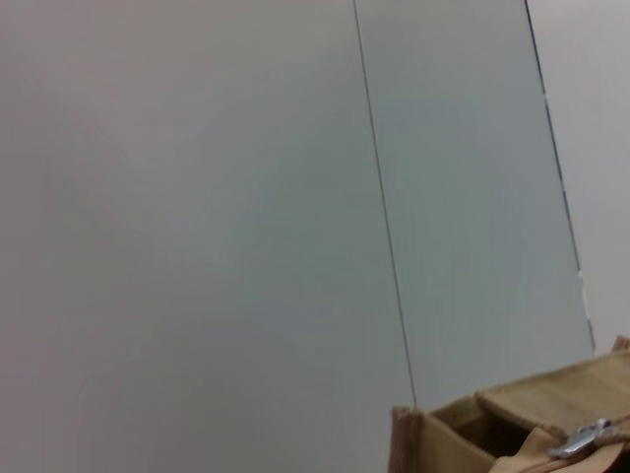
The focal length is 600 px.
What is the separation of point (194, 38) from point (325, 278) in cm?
24.2

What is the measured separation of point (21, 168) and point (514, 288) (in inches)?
24.71

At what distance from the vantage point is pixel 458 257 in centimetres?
72.7

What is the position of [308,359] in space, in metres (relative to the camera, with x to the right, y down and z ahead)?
(0.000, 0.108, 0.539)

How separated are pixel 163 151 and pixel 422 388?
36.9 cm

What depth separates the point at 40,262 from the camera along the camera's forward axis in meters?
0.40

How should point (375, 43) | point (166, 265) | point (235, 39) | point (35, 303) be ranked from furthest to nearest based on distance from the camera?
point (375, 43) → point (235, 39) → point (166, 265) → point (35, 303)

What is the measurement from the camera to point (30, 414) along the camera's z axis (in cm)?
38.1

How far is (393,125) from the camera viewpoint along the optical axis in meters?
0.68

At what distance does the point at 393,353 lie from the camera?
615 millimetres

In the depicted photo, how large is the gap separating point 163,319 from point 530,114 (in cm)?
70.6

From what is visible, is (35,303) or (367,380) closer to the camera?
(35,303)

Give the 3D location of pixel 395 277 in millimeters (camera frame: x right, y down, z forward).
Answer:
(93, 41, 639)

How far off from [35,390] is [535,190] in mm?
745

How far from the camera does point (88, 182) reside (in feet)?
1.40

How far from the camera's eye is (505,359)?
76.4 centimetres

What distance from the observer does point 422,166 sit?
0.71m

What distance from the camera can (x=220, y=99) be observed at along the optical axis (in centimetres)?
51.6

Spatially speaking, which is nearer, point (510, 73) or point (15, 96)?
point (15, 96)

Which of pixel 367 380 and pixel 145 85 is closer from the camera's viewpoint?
pixel 145 85

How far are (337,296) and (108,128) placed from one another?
0.843 ft

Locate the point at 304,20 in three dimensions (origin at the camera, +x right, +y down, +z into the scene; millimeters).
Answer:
(-4, -221, 608)

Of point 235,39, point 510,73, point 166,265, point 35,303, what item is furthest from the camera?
point 510,73
